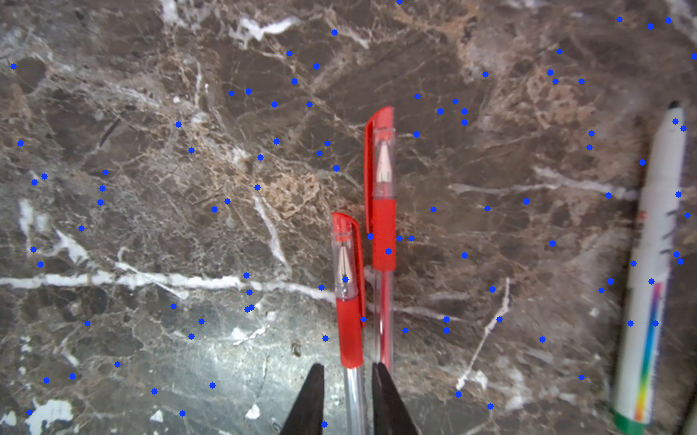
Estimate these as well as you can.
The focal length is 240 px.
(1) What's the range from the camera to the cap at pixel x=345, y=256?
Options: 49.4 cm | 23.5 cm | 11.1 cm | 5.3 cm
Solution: 11.1 cm
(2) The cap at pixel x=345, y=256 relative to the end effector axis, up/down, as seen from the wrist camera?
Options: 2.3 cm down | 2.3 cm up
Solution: 2.3 cm up
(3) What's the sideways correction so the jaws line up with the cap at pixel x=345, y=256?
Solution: 0.1 cm right
